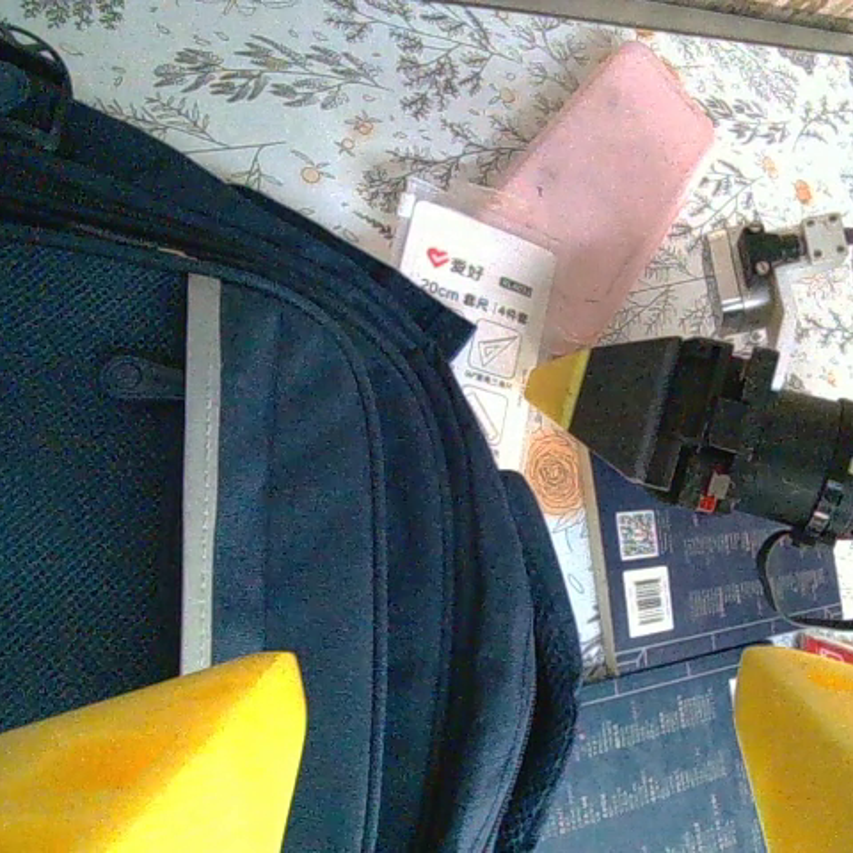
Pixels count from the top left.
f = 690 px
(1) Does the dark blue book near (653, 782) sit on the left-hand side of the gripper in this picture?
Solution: No.
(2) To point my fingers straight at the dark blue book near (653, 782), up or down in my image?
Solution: down
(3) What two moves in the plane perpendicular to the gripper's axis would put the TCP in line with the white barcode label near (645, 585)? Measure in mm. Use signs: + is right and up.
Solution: [70, -160]
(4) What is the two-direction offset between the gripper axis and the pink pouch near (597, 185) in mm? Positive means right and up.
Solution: [46, 26]
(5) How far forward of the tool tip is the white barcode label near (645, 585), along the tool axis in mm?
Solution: 220
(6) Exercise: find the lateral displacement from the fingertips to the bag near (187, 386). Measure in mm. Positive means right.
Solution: -95
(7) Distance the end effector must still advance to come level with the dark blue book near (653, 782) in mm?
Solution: 160
